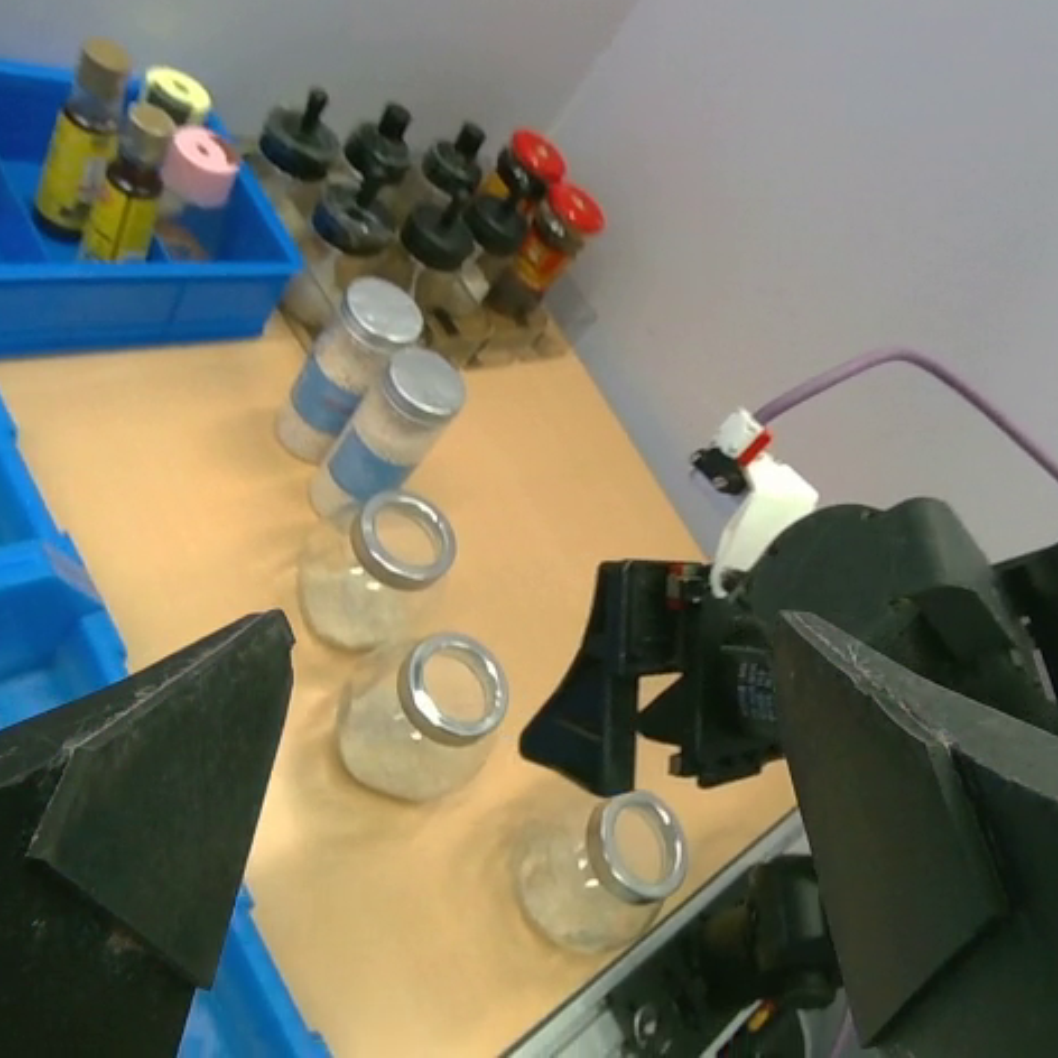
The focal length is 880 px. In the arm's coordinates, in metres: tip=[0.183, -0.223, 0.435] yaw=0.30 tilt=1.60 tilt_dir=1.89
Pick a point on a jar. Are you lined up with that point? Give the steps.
Jar: pixel (411, 743)
Where the gripper would land if it went straight down: (69, 1051)
Error right in the picture ≈ 0.120 m
Error up in the picture ≈ 0.159 m
Picture right, in the arm's axes = (cos(yaw), sin(yaw)) = (cos(0.30), sin(0.30)) = (0.955, 0.296)
Picture up, in the arm's axes = (-sin(yaw), cos(yaw)) = (-0.296, 0.955)
Move = error right · picture right + error up · picture up = 0.120 · (0.955, 0.296) + 0.159 · (-0.296, 0.955) = (0.068, 0.187) m
Target = tip + move = (0.183, -0.223) + (0.068, 0.187) = (0.251, -0.036) m
Length of the move = √(0.068² + 0.187²) = 0.199 m
Lined up (within 0.02 m)? 0.199 ≥ 0.02, so no
